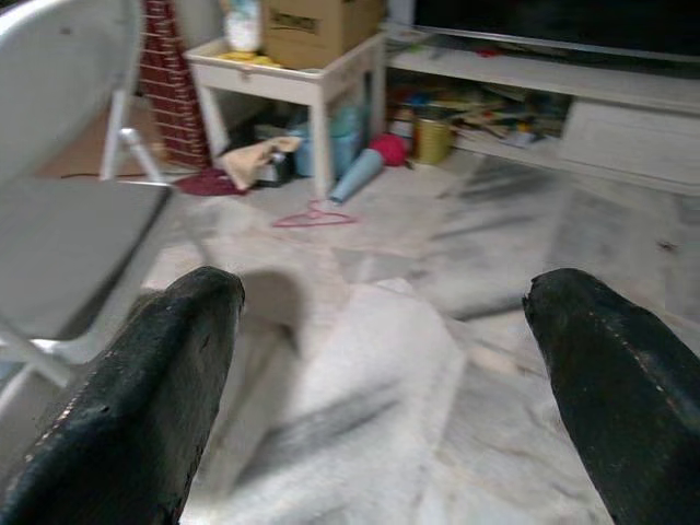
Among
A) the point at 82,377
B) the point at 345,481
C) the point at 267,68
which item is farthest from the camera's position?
the point at 267,68

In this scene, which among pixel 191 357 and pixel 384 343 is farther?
pixel 384 343

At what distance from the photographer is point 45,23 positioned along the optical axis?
15.96 inches

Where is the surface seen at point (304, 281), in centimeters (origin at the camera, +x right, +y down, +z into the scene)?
(-11.2, 6.0, 113.2)

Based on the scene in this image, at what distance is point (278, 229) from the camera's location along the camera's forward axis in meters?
1.291

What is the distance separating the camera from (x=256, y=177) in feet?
4.608

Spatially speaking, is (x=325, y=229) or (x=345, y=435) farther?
(x=325, y=229)

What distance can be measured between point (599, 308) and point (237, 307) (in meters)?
0.071

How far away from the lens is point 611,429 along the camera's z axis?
0.071m

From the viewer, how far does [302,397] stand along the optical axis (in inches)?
35.38

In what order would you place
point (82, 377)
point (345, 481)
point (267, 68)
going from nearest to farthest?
point (82, 377), point (345, 481), point (267, 68)

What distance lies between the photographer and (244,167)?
53.70 inches

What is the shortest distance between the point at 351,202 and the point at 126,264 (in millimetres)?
826

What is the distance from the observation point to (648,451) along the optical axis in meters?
0.063

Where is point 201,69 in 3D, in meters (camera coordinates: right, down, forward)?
(-0.435, -0.560, 1.311)

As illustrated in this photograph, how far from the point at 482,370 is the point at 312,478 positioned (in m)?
0.405

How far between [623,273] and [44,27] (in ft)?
4.040

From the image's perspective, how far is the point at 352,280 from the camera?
44.56 inches

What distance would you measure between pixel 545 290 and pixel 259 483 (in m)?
0.818

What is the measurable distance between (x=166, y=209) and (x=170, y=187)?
0.060 metres

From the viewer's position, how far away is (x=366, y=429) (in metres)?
0.847

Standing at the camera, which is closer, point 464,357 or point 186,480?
point 186,480

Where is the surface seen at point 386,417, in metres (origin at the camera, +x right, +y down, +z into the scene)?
(0.074, 0.310, 0.863)
